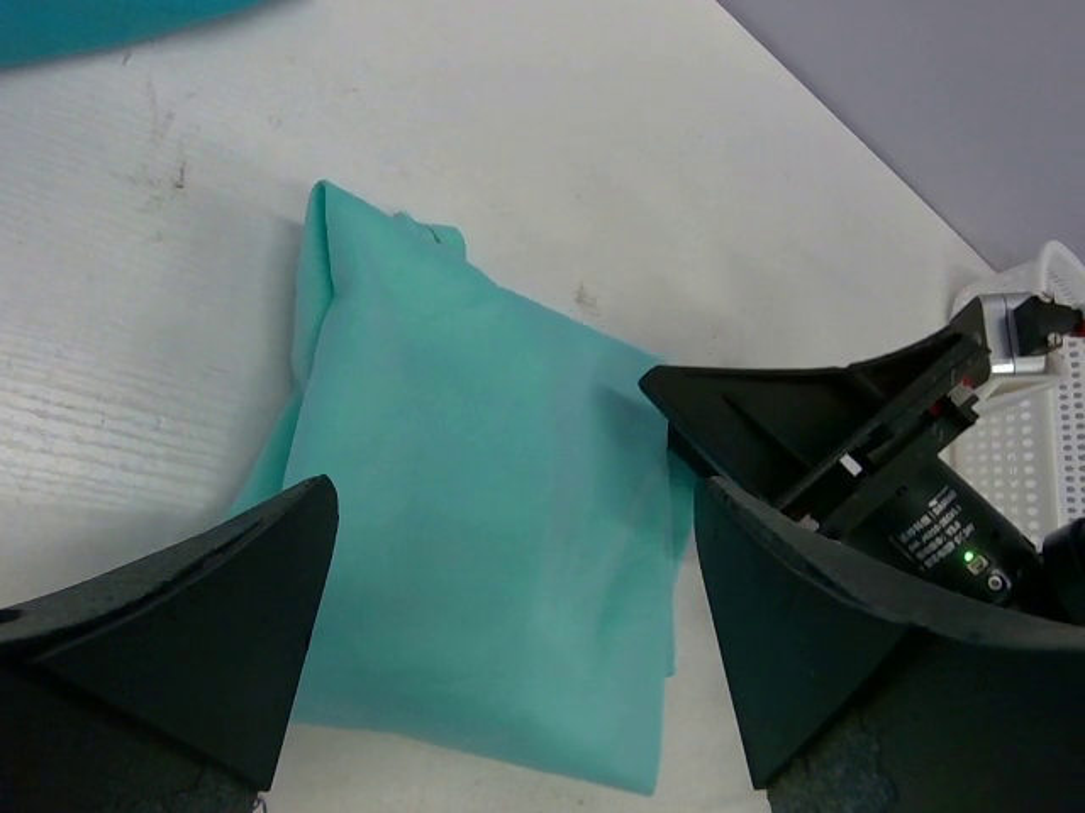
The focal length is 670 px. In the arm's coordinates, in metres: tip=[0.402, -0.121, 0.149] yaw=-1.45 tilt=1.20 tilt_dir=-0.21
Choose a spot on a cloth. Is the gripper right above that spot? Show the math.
Cloth: pixel (495, 622)
Going straight down, the gripper lands at: (359, 505)
Gap right in the picture: about 0.056 m
Gap up in the picture: about -0.039 m
Picture right, in the arm's axes = (cos(yaw), sin(yaw)) = (cos(-1.45), sin(-1.45)) = (0.121, -0.993)
Picture up, in the arm's axes = (-sin(yaw), cos(yaw)) = (0.993, 0.121)
Move = gap right * picture right + gap up * picture up = 0.056 * (0.121, -0.993) + (-0.039) * (0.993, 0.121) = (-0.032, -0.060) m
Target = tip + move = (0.402, -0.121) + (-0.032, -0.060) = (0.370, -0.181) m
Distance to move = sqrt((-0.032)^2 + (-0.060)^2) = 0.068 m
Lined up (within 0.02 m)? 0.068 >= 0.02, so no
